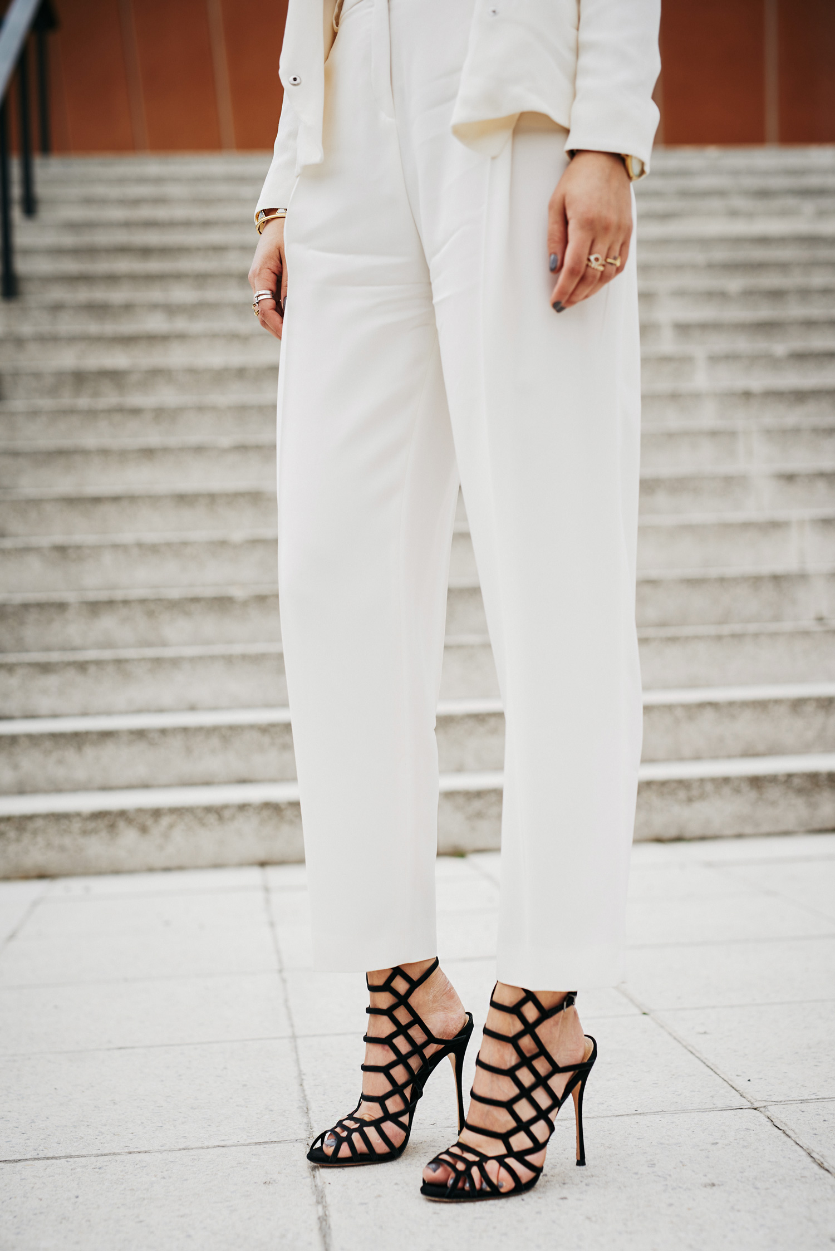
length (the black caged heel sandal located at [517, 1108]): 0.2 m
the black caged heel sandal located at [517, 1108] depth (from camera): 1.7 m
